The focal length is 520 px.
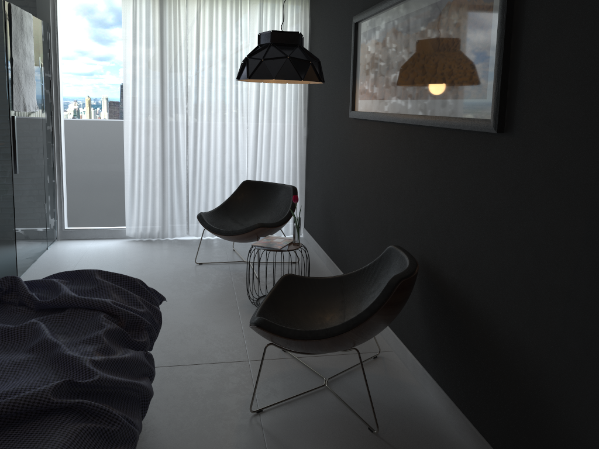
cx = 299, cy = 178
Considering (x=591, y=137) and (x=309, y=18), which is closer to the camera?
(x=591, y=137)

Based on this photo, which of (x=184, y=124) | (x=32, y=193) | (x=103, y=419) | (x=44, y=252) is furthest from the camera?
(x=184, y=124)

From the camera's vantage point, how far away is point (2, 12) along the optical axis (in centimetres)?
374

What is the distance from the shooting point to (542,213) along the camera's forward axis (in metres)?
1.75

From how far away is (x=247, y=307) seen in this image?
3.62 meters

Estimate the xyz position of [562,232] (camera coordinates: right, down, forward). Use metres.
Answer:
(0.84, 0.17, 1.65)

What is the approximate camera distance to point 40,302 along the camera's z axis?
6.79ft

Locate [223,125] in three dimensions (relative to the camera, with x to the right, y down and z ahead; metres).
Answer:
(-0.77, -0.53, 5.24)

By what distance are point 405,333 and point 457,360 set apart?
1.91ft

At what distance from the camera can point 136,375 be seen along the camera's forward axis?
1.87m

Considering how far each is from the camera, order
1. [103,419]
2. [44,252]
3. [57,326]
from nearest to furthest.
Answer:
[103,419] < [57,326] < [44,252]

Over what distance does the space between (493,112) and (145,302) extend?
1672mm

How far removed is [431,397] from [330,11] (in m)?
3.24

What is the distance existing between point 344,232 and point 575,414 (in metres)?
2.54

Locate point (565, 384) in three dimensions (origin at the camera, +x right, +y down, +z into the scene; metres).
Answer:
(0.84, 0.66, 1.64)

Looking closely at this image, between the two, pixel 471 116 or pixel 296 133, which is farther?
pixel 296 133

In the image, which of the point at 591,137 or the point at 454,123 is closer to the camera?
the point at 591,137

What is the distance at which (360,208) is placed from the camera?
3679mm

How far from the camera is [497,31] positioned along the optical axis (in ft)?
6.39

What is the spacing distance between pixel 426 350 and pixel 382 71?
5.46 feet

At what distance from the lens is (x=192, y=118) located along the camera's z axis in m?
5.25

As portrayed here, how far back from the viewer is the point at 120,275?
237 cm

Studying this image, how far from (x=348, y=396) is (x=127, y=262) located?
2.68 m
